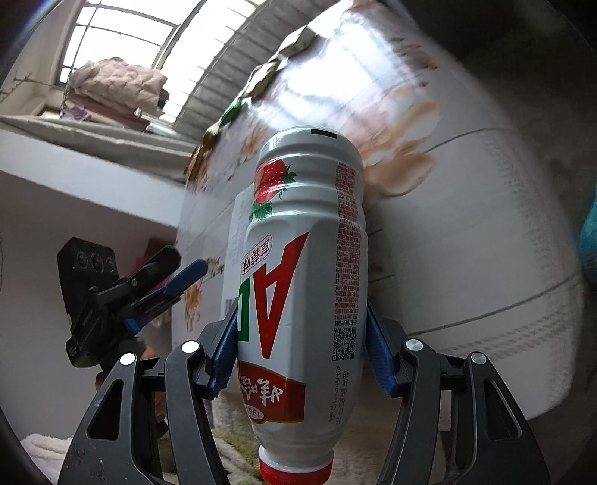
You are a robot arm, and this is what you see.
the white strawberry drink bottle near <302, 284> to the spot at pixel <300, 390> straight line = 41 mm
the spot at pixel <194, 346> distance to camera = 75 mm
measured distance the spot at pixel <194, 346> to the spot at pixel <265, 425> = 46 mm
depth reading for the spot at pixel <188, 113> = 1759 mm
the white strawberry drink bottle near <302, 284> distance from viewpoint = 81 mm
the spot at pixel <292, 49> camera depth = 276 mm
